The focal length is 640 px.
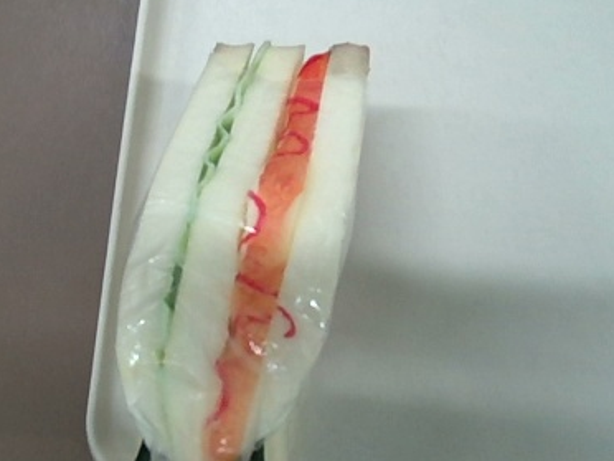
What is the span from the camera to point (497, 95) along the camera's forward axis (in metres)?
0.239

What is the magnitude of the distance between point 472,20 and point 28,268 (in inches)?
7.85

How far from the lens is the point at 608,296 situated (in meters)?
0.247

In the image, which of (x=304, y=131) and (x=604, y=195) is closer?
(x=304, y=131)

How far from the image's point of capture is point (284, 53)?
160 millimetres

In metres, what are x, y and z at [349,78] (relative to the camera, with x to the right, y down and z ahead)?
(0.010, -0.036, 0.153)

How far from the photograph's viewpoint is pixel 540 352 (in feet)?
0.823

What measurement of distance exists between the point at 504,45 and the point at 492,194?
0.054 metres

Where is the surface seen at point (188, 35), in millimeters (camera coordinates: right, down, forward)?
(-45, -74, 241)

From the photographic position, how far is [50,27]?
0.246m

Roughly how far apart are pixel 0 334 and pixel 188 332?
18.1 cm

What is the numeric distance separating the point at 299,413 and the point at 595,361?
115mm

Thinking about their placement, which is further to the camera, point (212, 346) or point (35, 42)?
point (35, 42)

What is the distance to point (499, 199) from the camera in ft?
0.801

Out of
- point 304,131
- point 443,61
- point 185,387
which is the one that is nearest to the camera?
point 185,387

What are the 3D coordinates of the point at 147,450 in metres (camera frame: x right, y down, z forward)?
(-0.033, 0.046, 0.131)

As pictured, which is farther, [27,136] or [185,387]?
[27,136]

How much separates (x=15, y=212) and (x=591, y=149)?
0.739 ft

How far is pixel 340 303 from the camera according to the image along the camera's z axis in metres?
0.251

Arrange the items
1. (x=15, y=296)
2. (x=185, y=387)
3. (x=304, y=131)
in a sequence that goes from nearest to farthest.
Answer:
(x=185, y=387)
(x=304, y=131)
(x=15, y=296)

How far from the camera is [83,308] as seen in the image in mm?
260

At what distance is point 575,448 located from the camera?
255mm

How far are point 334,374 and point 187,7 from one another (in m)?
0.153
